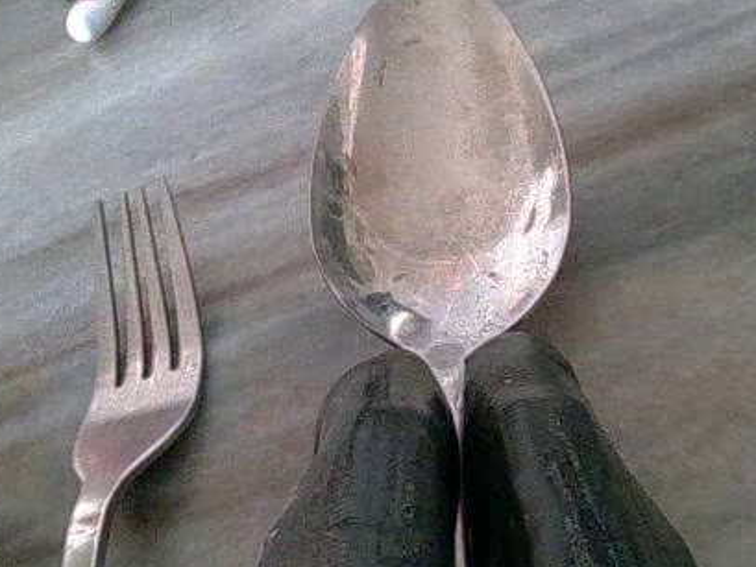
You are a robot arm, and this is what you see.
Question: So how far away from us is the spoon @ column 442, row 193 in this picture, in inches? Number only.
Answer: 4.6

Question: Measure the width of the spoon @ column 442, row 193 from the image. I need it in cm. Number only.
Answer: 4.3

